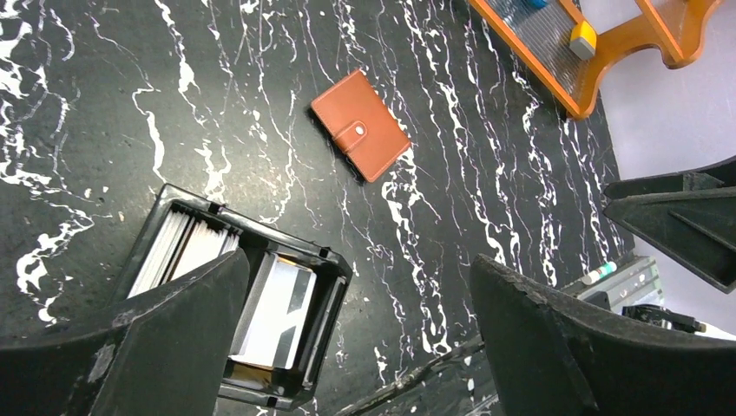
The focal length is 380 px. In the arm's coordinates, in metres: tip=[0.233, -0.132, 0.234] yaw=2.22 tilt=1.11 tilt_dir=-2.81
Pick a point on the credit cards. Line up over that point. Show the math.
Credit cards: at (274, 313)
Where the gripper would land: (230, 260)
Error right in the image ~ 0.032 m
Error up in the image ~ -0.046 m
Image right, in the arm's axes = (cos(yaw), sin(yaw)) = (cos(2.22), sin(2.22)) = (-0.605, 0.797)
Image up, in the arm's axes = (-sin(yaw), cos(yaw)) = (-0.797, -0.605)
Move = error right * image right + error up * image up = 0.032 * (-0.605, 0.797) + (-0.046) * (-0.797, -0.605) = (0.017, 0.053) m
Goal = tip + move = (0.233, -0.132) + (0.017, 0.053) = (0.250, -0.079) m
Length of the move = sqrt(0.017**2 + 0.053**2) = 0.056 m
Lined up before the move (within 0.02 m)? 0.056 >= 0.02, so no
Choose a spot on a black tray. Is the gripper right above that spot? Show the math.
Black tray: at (328, 298)
Where the gripper would land: (230, 260)
Error right in the image ~ 0.078 m
Error up in the image ~ -0.034 m
Image right, in the arm's axes = (cos(yaw), sin(yaw)) = (cos(2.22), sin(2.22)) = (-0.605, 0.797)
Image up, in the arm's axes = (-sin(yaw), cos(yaw)) = (-0.797, -0.605)
Move = error right * image right + error up * image up = 0.078 * (-0.605, 0.797) + (-0.034) * (-0.797, -0.605) = (-0.020, 0.083) m
Goal = tip + move = (0.233, -0.132) + (-0.020, 0.083) = (0.213, -0.049) m
Length of the move = sqrt((-0.020)**2 + 0.083**2) = 0.085 m
Lined up (within 0.02 m)? 0.085 >= 0.02, so no
